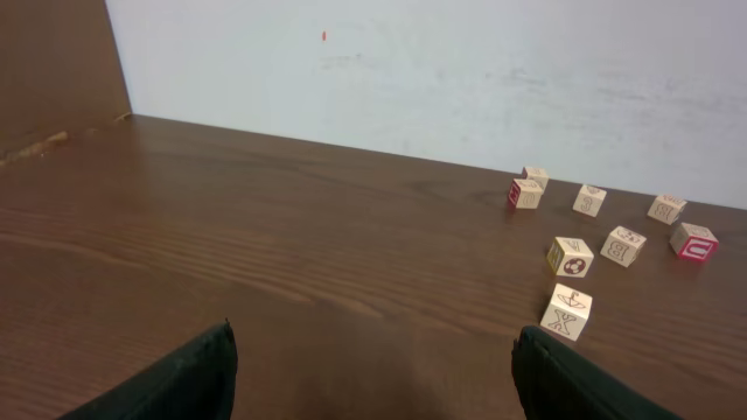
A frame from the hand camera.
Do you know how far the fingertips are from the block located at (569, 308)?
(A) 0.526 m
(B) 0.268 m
B

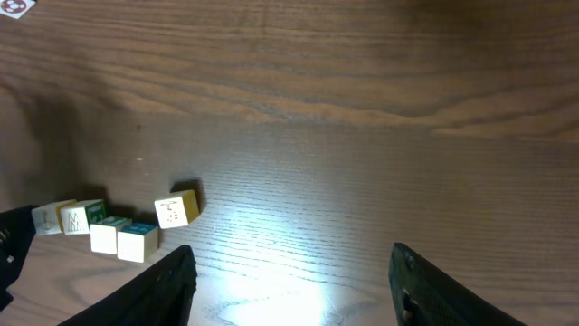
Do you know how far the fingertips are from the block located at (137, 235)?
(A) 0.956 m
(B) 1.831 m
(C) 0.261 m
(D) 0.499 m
C

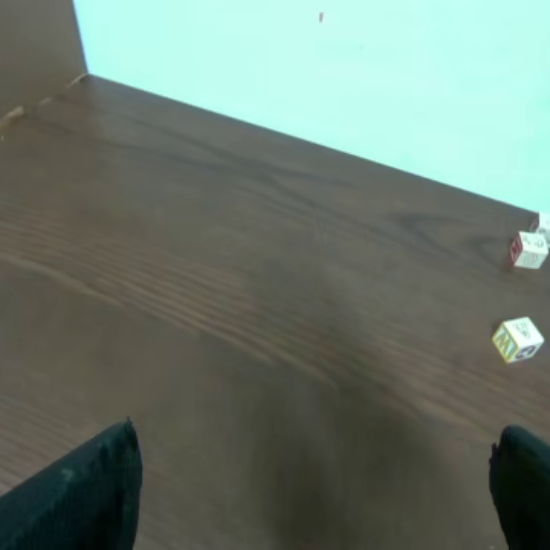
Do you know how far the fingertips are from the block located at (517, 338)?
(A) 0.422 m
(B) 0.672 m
A

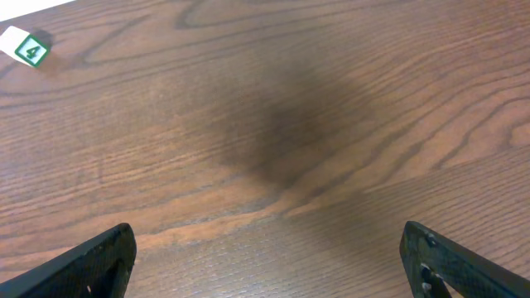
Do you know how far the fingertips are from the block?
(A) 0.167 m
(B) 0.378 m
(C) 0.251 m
B

